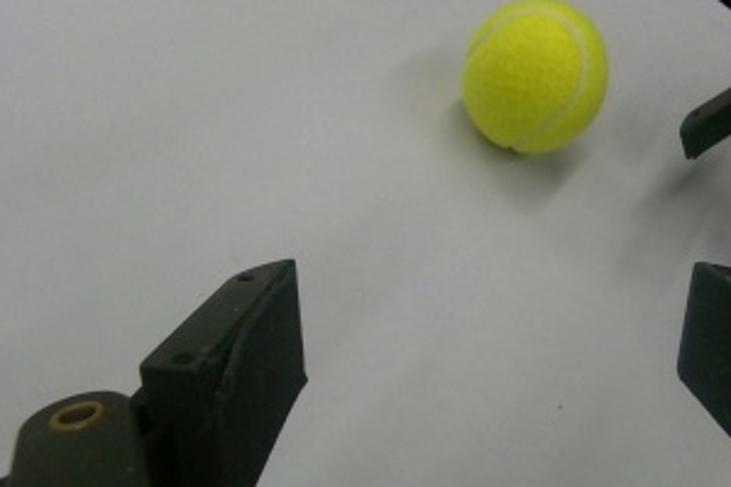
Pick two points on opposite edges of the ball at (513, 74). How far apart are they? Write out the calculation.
Physical span ~ 6.2 cm
Endpoints: (463, 74), (607, 74)
Span in the image = 607 - 463 = 144 px
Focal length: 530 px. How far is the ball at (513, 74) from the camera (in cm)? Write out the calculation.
Depth = focal length * physical span / span in the image = 530 * 6.2 / 144 = 22.8 cm
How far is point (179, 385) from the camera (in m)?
0.066
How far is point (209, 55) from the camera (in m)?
0.238
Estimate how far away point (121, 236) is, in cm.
19.2
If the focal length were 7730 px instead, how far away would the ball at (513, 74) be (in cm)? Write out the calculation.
Depth = focal length * physical span / span in the image = 7730 * 6.2 / 144 = 332.8 cm
